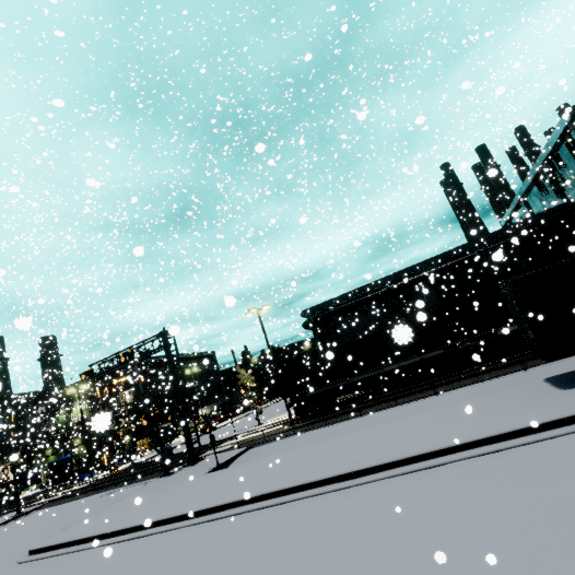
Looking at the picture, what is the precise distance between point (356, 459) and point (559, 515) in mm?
6192

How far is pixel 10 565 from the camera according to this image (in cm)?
1368

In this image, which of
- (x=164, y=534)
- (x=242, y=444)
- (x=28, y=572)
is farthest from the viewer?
(x=242, y=444)

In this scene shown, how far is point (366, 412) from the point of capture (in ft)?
62.8

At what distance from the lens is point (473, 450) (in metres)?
8.91

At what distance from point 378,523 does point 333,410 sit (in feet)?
53.8

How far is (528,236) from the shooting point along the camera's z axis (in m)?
35.7

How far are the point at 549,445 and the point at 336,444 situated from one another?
305 inches

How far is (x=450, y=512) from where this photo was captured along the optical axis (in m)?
6.53

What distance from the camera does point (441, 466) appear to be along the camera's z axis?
8.88 meters

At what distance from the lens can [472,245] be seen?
38171 mm

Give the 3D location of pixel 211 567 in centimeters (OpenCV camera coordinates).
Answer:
(-164, 603, 758)

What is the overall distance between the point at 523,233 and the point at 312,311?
33.6 meters

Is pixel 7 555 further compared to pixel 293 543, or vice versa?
pixel 7 555

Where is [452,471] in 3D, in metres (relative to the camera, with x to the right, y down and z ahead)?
(3.86, 4.34, 8.33)

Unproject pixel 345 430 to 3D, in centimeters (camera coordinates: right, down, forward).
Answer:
(287, 704, 1735)

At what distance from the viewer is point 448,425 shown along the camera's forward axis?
11224mm

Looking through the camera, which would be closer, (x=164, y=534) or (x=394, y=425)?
(x=164, y=534)

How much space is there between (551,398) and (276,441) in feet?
49.2

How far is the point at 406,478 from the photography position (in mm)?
8880

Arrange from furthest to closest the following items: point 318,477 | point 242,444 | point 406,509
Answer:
point 242,444
point 318,477
point 406,509

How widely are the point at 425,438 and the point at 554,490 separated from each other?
4699 mm

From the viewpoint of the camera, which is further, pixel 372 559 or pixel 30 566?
pixel 30 566
